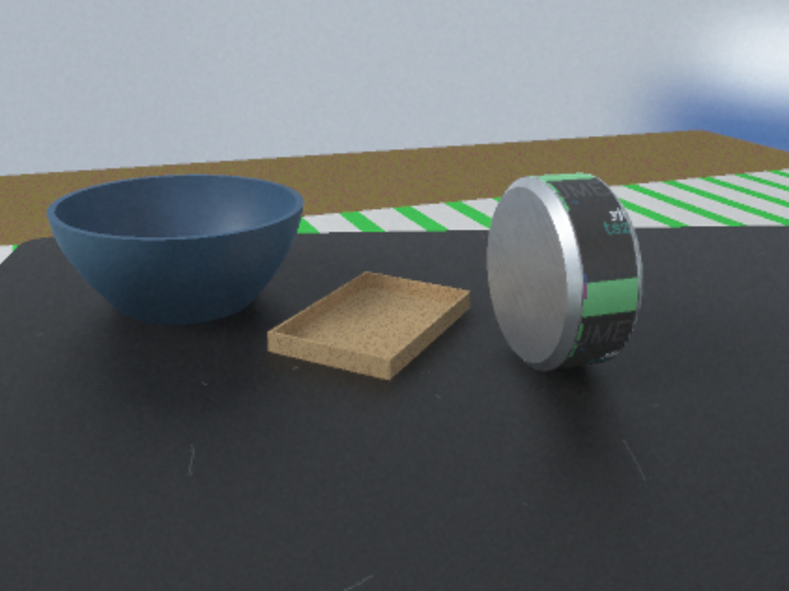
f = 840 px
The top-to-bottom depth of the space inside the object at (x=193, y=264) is 48 millimeters.
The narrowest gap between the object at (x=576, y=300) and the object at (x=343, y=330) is 23 millimeters.
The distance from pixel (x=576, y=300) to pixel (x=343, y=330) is 127 millimeters.
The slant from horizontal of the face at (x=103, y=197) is 77°.
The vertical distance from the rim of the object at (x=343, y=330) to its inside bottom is 8 millimeters.
